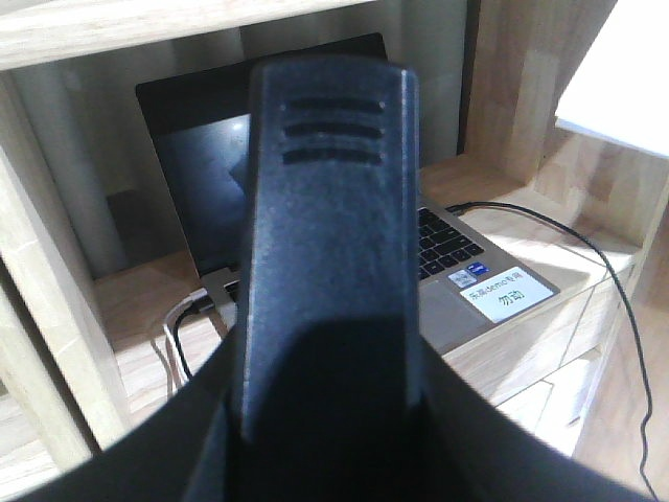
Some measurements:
| the surface at (236, 198) vs the surface at (389, 111) closest | surface at (389, 111) |
| the surface at (389, 37) camera range (cm) | 73 |
| distance between the surface at (465, 208) and the surface at (30, 475) (cm) | 54 |
| farther object (the surface at (30, 475) | the surface at (465, 208)) | surface at (465, 208) |
